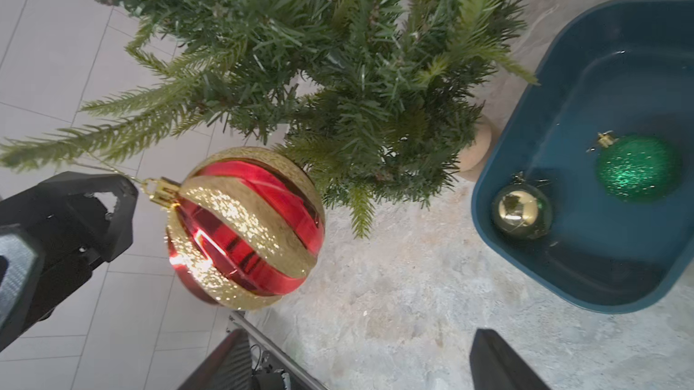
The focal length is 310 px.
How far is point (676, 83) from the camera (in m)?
0.286
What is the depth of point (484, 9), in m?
0.176
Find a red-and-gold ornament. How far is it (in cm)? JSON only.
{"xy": [246, 208], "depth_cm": 15.0}
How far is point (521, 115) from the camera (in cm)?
32.7
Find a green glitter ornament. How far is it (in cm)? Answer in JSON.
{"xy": [640, 162], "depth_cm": 25.2}
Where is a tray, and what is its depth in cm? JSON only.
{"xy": [692, 70], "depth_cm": 28.0}
